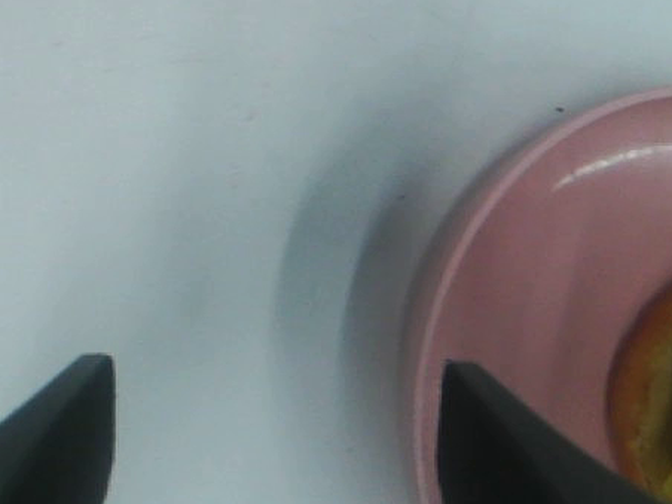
1. Answer this for the image: pixel (x=208, y=277) closer to the camera than pixel (x=666, y=295)? Return a boolean.
True
2. Can you tell if pixel (x=561, y=37) is more than 200 mm away from the camera? Return a boolean.
True
3. So how far away from us is pixel (x=79, y=109) in this picture? Tell me briefly.
Pixel (x=79, y=109) is at a depth of 196 mm.
4. Is pixel (x=256, y=359) out past 90 mm from the camera? Return a boolean.
True
